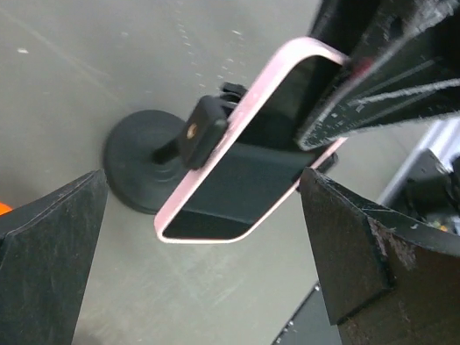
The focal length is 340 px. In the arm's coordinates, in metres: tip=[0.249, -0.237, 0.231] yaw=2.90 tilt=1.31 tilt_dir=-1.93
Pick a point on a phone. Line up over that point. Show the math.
Phone: pixel (194, 217)
Going straight down, the gripper lands at: (159, 208)
Offset right in the image ≈ 0.020 m
Offset up in the image ≈ -0.005 m
Image right, in the arm's axes = (cos(yaw), sin(yaw)) = (cos(2.90), sin(2.90)) = (-0.971, 0.239)
Image up, in the arm's axes = (-sin(yaw), cos(yaw)) = (-0.239, -0.971)
Move = offset right * image right + offset up * image up = 0.020 * (-0.971, 0.239) + (-0.005) * (-0.239, -0.971) = (-0.018, 0.010) m
Goal = tip + move = (0.249, -0.237) + (-0.018, 0.010) = (0.231, -0.227) m
Distance to move = sqrt((-0.018)^2 + 0.010^2) = 0.021 m
Lined up already (within 0.02 m)? 0.021 >= 0.02, so no
